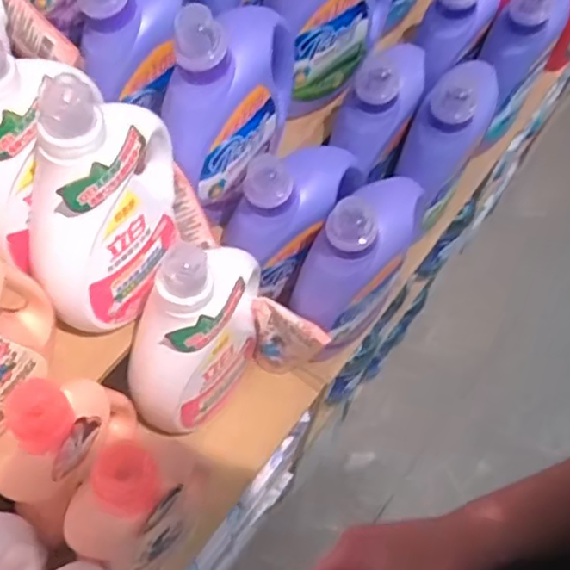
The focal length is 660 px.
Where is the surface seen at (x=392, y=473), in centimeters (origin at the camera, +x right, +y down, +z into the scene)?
(26.9, 48.8, 169.0)

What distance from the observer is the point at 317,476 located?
1650 millimetres

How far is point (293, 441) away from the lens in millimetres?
1008

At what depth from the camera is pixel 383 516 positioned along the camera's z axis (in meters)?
1.675

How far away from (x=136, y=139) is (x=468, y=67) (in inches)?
21.90

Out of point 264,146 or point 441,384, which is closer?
point 264,146

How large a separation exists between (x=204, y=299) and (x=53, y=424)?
0.192m

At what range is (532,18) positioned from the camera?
1.122m

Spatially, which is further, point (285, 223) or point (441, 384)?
point (441, 384)

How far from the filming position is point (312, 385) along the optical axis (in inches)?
37.88

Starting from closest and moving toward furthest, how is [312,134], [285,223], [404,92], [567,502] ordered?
[567,502]
[285,223]
[404,92]
[312,134]

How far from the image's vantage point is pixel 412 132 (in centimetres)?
104.5

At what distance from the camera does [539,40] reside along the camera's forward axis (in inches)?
45.32

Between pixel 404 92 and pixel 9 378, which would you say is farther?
pixel 404 92

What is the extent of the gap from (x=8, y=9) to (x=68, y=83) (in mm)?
227

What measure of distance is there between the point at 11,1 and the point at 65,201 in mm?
299

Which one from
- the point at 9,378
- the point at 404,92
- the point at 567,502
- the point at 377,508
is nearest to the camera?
the point at 567,502

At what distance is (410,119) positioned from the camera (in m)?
1.041

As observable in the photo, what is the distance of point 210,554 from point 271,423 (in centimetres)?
27.9

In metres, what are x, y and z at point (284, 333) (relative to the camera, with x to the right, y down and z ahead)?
(-0.003, 0.066, 0.857)

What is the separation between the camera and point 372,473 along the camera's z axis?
1683mm

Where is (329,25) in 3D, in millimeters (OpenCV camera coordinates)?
(55, -355, 970)

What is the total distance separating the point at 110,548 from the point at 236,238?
406 millimetres
